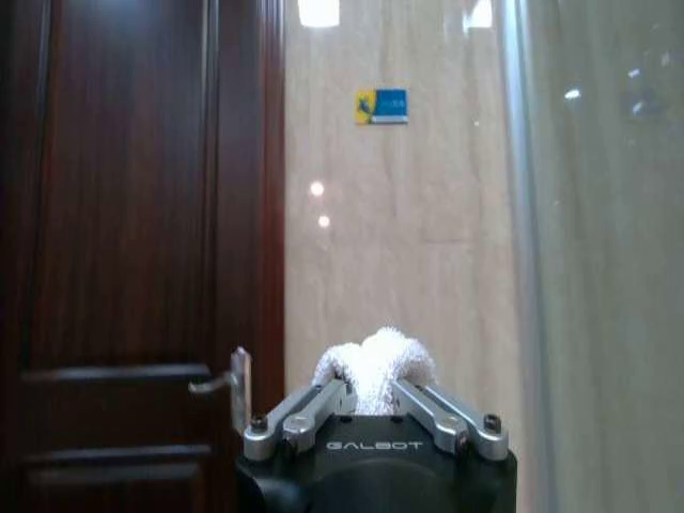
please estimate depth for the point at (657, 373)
77.3 centimetres.
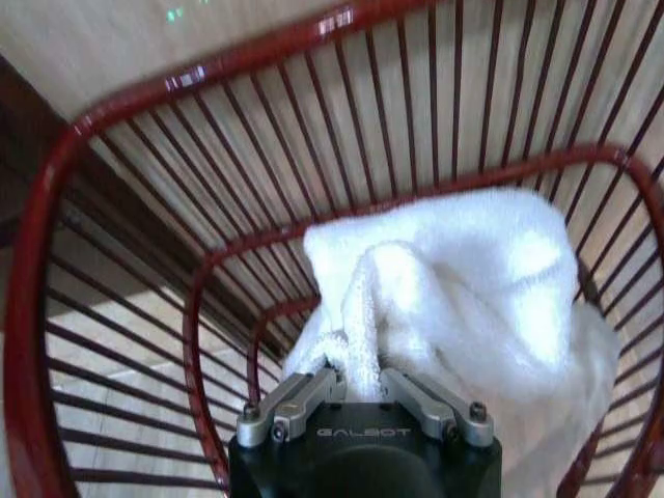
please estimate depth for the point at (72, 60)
23.4 centimetres.
